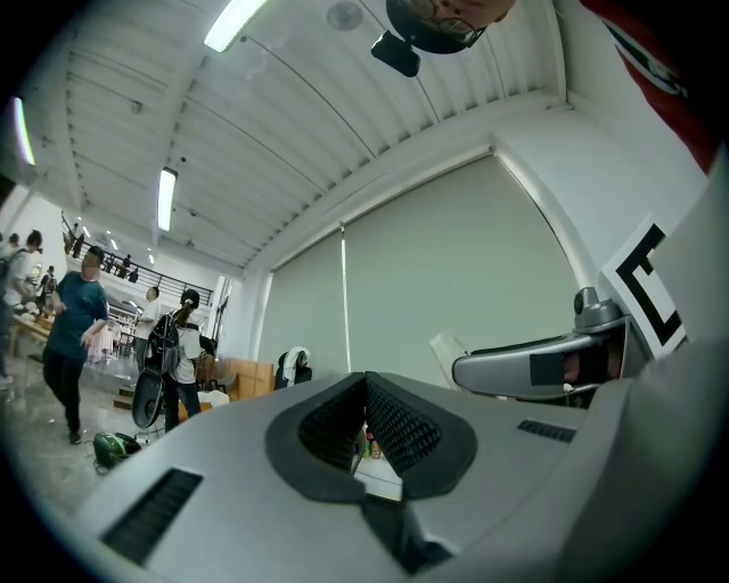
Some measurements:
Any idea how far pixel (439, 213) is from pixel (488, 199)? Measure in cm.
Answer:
~46.7 centimeters.
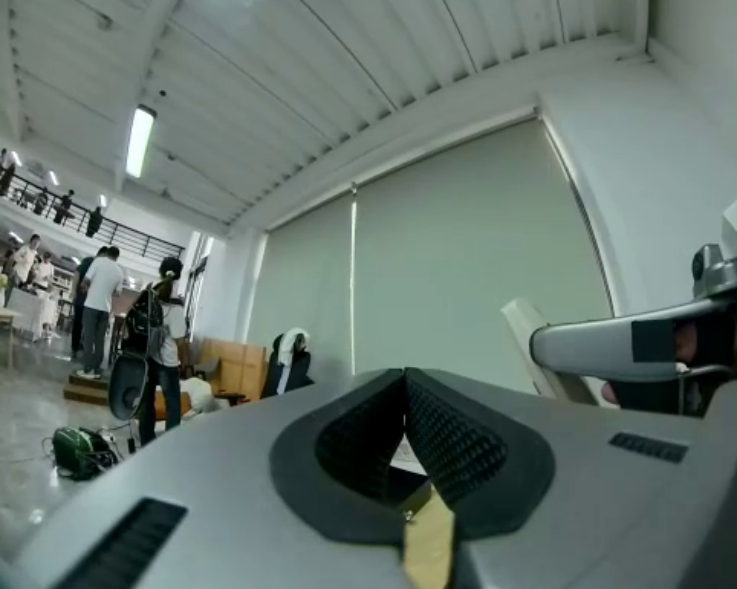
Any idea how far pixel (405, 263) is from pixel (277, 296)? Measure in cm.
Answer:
~170.4 centimeters.
